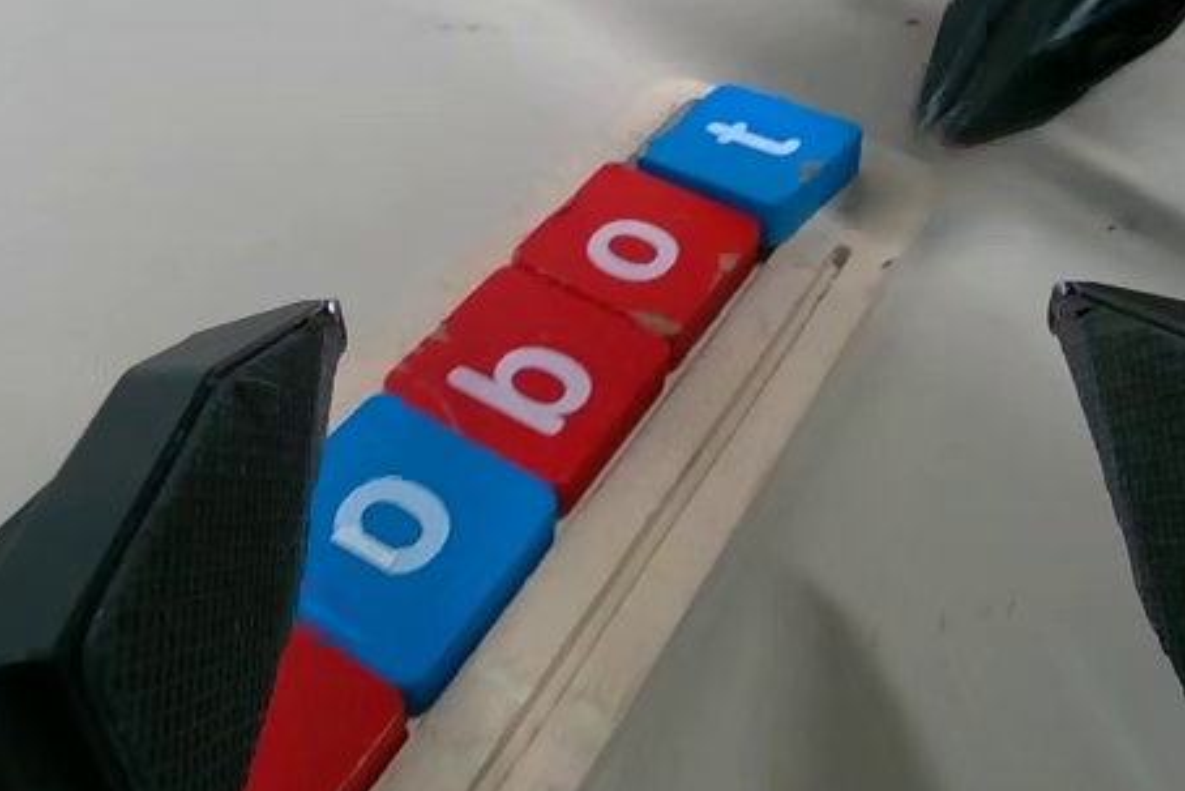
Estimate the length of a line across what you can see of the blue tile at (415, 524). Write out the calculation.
Real span ~ 3.0 cm
Edge pixels: (331, 638), (476, 444)
Span in the image = sqrt((476 - 331)**2 + (638 - 444)**2) = 242 px
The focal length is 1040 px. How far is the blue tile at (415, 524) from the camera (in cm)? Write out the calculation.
Distance = focal length * real span / span in the image = 1040 * 3.0 / 242 = 12.9 cm
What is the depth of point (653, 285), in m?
0.16
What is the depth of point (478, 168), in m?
0.20
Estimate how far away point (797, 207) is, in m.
0.18
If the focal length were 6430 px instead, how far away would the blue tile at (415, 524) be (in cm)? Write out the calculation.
Distance = focal length * real span / span in the image = 6430 * 3.0 / 242 = 79.7 cm
